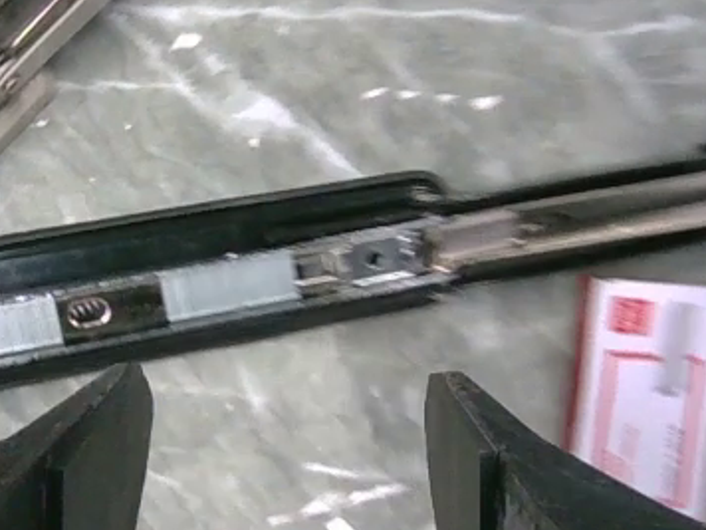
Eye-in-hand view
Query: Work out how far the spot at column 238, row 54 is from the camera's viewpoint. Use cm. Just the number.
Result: 23.2
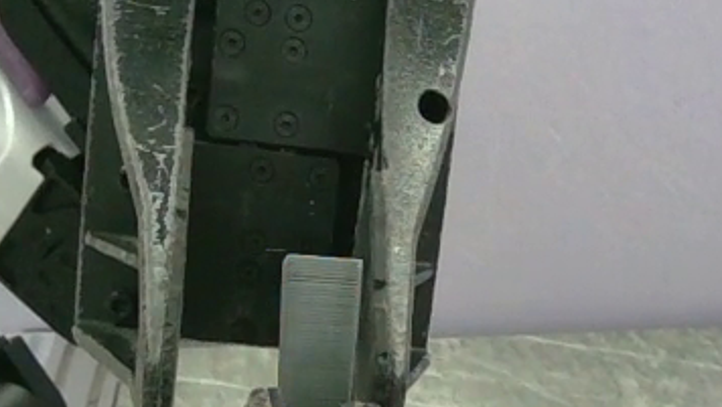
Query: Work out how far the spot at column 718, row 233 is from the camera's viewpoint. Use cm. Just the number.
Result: 77.6
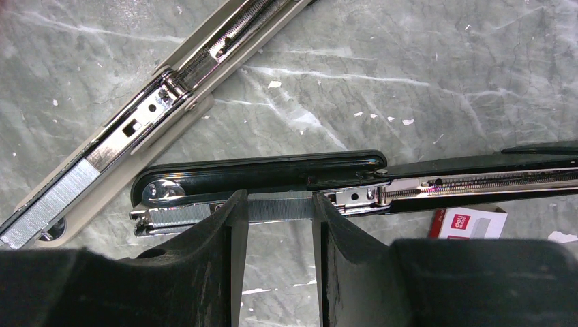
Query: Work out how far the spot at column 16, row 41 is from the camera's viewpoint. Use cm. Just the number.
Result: 16.5
